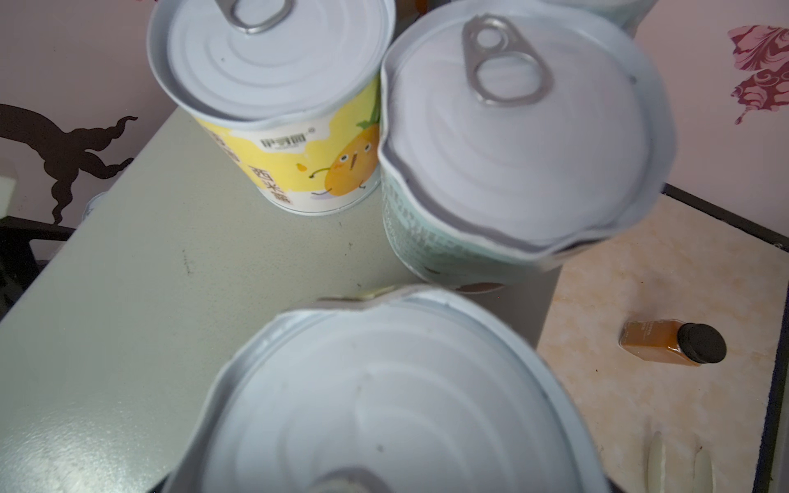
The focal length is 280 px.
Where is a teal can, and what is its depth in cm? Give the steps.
Location: (512, 149)
Edge pixels: (378, 149), (674, 129)
Size in pixels = √((674 − 378)² + (149 − 129)²) = 297 px
True size ≈ 7.4 cm
Depth = focal length × true size ÷ size in pixels = 280 × 7.4 ÷ 297 = 7.0 cm
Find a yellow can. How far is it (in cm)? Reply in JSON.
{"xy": [294, 127], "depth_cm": 7.8}
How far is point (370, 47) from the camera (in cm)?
8.2
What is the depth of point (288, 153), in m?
0.087
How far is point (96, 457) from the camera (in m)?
0.106
